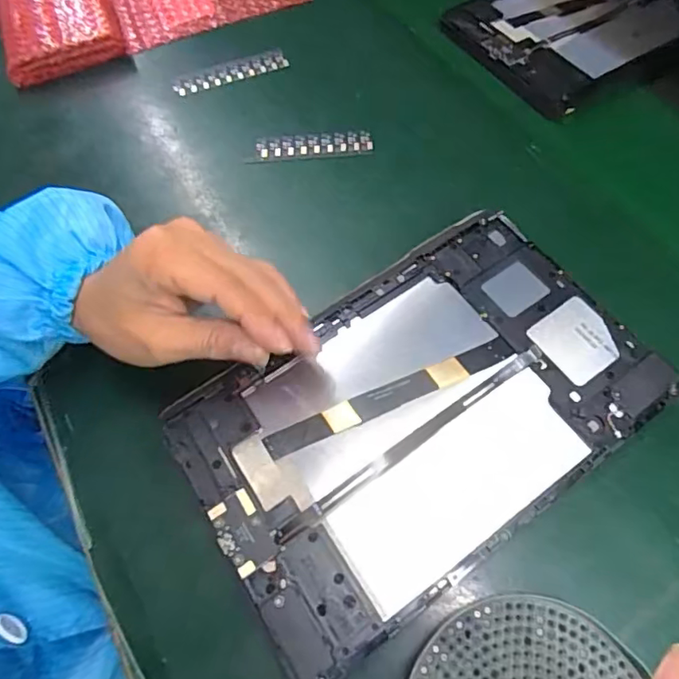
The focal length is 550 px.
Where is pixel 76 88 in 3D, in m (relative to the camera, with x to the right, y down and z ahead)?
(-0.229, -0.219, 0.475)

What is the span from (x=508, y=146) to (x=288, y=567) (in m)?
0.329

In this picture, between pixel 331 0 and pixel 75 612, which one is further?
pixel 331 0

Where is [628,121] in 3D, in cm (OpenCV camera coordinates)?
(22.6, -17.1, 41.2)

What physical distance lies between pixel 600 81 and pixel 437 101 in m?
0.130

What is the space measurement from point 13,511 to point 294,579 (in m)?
0.172

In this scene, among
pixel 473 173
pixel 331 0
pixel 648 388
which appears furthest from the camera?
pixel 331 0

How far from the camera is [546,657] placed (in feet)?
0.846

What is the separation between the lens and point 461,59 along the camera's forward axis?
45.1 centimetres

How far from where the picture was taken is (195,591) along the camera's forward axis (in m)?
0.291

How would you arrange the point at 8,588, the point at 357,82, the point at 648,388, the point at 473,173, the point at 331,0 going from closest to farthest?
the point at 648,388 → the point at 8,588 → the point at 473,173 → the point at 357,82 → the point at 331,0

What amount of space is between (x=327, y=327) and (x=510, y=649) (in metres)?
0.183

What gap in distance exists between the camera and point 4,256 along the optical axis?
28.8 centimetres

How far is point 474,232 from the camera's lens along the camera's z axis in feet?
1.111

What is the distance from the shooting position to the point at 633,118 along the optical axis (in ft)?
1.352

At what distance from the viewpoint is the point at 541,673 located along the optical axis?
25.6 cm

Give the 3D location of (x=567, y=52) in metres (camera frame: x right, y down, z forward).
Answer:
(0.189, -0.237, 0.433)

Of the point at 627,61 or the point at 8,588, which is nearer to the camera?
the point at 8,588

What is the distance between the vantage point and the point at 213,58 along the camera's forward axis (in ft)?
1.567

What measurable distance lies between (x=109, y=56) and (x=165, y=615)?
1.437ft

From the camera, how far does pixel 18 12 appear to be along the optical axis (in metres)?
0.483

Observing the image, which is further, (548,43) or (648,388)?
(548,43)

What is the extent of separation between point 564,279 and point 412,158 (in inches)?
6.30
